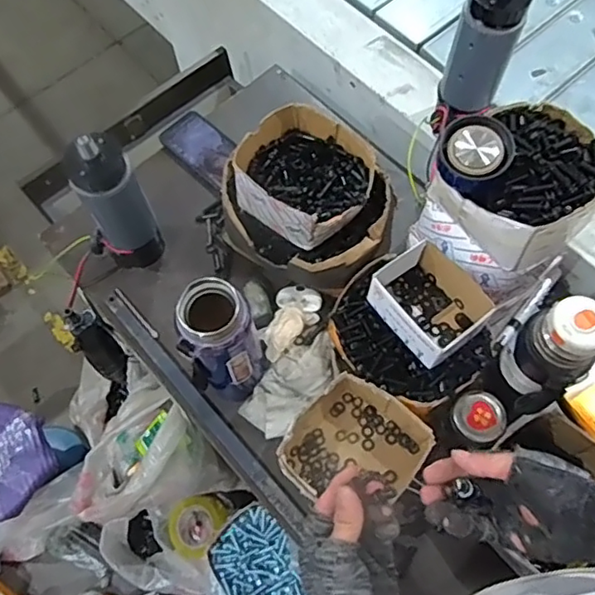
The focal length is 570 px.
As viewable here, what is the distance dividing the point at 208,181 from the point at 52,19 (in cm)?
151.0

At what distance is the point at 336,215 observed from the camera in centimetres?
69.2

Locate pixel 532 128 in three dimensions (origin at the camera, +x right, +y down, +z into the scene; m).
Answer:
(0.243, -0.175, 0.592)

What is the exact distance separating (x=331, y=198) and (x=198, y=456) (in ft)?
1.523

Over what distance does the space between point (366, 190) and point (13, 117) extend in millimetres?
1552

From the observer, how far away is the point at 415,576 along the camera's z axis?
0.654 metres

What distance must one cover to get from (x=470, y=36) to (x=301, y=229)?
301mm

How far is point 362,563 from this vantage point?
467 mm

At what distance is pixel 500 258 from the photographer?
1.993ft

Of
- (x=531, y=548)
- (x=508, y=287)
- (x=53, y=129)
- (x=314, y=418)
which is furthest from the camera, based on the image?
(x=53, y=129)

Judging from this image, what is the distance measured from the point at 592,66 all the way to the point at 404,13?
0.990ft

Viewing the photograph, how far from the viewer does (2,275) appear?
4.971 feet

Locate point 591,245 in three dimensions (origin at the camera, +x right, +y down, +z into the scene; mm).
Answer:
(382, -67, 746)

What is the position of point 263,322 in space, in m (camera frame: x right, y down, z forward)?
(-0.045, 0.034, 0.761)

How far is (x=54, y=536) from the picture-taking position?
48.58 inches

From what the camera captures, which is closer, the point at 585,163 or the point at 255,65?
the point at 585,163

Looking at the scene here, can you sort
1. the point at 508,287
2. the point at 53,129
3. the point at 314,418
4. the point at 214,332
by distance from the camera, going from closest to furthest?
the point at 214,332 → the point at 508,287 → the point at 314,418 → the point at 53,129

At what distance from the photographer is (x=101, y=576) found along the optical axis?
48.79 inches

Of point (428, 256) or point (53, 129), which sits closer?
point (428, 256)

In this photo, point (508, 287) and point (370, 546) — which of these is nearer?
point (370, 546)

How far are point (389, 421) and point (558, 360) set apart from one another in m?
0.232

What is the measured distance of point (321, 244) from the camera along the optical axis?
0.749 m

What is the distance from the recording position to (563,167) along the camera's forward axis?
57.1cm
